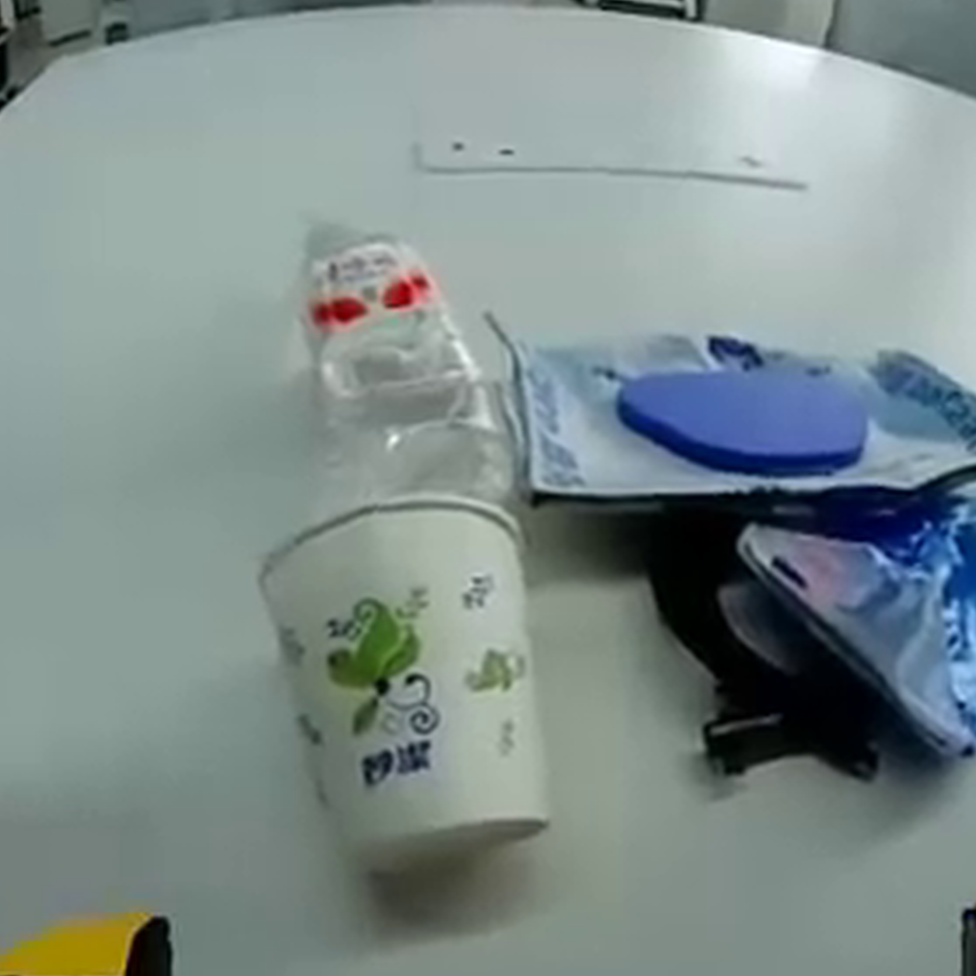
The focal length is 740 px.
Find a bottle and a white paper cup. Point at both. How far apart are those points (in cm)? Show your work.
Bottle: at (411, 404), depth ~ 23.2 cm
White paper cup: at (400, 613), depth ~ 16.9 cm
Difference in the image plane ~ 6.8 cm
Depth difference = 23.2 - 16.9 = 6.3 cm
Straight-line distance = sqrt(difference in the image plane**2 + depth difference**2) = sqrt(6.8**2 + 6.3**2) = 9.3 cm
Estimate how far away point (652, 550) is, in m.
0.259
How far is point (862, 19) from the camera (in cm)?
105.8
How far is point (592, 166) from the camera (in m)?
0.450
